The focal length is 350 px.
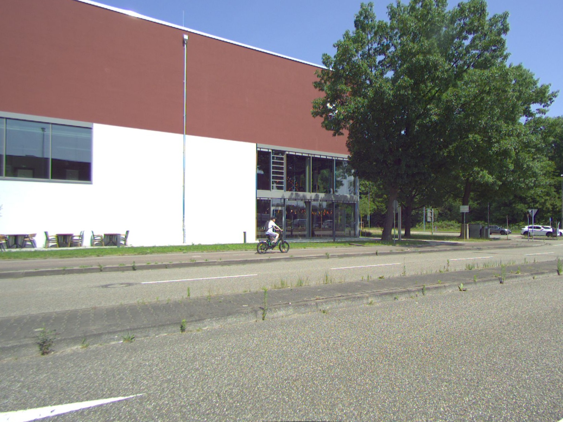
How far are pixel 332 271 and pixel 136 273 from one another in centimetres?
558

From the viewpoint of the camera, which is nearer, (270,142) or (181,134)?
(181,134)

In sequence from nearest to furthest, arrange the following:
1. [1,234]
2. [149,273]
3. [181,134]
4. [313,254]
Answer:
1. [149,273]
2. [313,254]
3. [1,234]
4. [181,134]

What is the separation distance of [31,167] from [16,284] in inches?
1146

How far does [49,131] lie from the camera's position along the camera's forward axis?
21.1 m

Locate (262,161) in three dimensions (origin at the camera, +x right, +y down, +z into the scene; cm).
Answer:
(-186, -471, 3499)

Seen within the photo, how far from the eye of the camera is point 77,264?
11.6 metres

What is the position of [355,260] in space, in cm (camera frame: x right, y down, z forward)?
(286, 183, 1311)

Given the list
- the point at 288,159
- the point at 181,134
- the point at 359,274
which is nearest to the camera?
the point at 359,274

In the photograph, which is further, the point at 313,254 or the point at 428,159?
the point at 428,159

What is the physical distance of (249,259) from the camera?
14.2 meters

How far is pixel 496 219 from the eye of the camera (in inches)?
2773

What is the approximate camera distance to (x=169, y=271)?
10.6 m

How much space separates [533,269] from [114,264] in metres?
12.5

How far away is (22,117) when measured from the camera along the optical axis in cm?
2049

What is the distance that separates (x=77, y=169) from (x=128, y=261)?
1290 inches

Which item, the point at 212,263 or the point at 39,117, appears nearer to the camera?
the point at 212,263

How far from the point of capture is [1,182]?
19994 millimetres

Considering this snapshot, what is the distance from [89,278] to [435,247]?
17.2 meters

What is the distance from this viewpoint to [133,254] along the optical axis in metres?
14.3

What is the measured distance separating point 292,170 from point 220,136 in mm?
9817

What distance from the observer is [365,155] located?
2421 centimetres

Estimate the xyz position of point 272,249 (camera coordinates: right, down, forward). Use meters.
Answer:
(-0.38, 1.71, 16.26)
